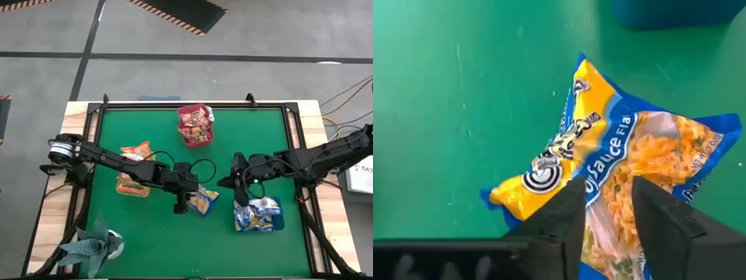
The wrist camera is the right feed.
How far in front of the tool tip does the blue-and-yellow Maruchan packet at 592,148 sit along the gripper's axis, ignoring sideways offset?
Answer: Ignoring sideways offset, the blue-and-yellow Maruchan packet at 592,148 is ahead of the fingertips along the tool axis by 3.8 cm.
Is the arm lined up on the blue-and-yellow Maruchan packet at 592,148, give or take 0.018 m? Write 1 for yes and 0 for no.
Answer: 1
